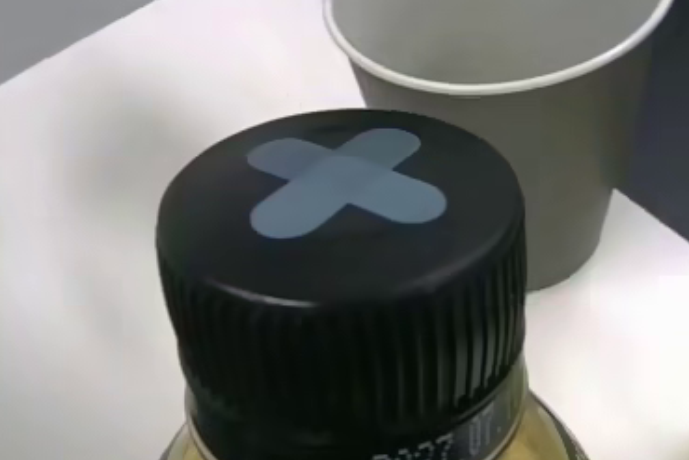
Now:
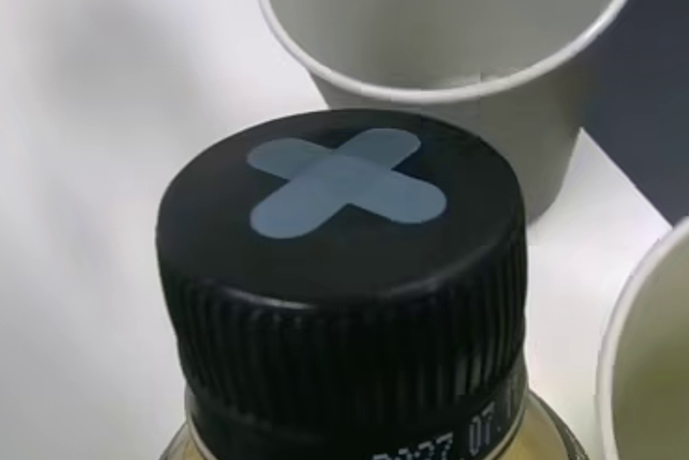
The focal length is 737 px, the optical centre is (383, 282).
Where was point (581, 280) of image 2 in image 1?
[634, 322]
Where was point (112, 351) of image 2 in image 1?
[149, 428]
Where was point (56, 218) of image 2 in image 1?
[88, 305]
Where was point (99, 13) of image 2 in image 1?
[130, 125]
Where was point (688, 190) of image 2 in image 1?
hidden
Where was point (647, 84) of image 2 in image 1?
hidden
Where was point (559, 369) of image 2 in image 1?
[627, 408]
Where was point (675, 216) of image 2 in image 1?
hidden
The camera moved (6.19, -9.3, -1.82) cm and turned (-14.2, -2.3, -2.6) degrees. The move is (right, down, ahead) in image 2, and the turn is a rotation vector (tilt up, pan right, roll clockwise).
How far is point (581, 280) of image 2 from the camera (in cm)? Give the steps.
In image 1: (634, 322)
Lens distortion: small
With the camera's turn undone = (634, 322) rotated by (14.2, 2.3, 2.6) degrees = (674, 149)
Disparity in y = 149 − 280 = -131 px
Pixels from centre = 149 − 282 = -133 px
Depth = (focal length × move down − pixels from centre × move ahead) / disparity = (737 × (-9.3) − (-133) × (-1.82)) / (-131) = (-6854.1 − 242.06) / (-131) = -7096.16 / (-131) = 54.2 cm
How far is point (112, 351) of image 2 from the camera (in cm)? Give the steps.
In image 1: (149, 428)
Lens distortion: small
With the camera's turn undone = (149, 428) rotated by (14.2, 2.3, 2.6) degrees = (183, 233)
Disparity in y = 233 − 351 = -118 px
Pixels from centre = 233 − 282 = -49 px
Depth = (focal length × move down − pixels from centre × move ahead) / disparity = (737 × (-9.3) − (-49) × (-1.82)) / (-118) = (-6854.1 − 89.18) / (-118) = -6943.28 / (-118) = 58.8 cm
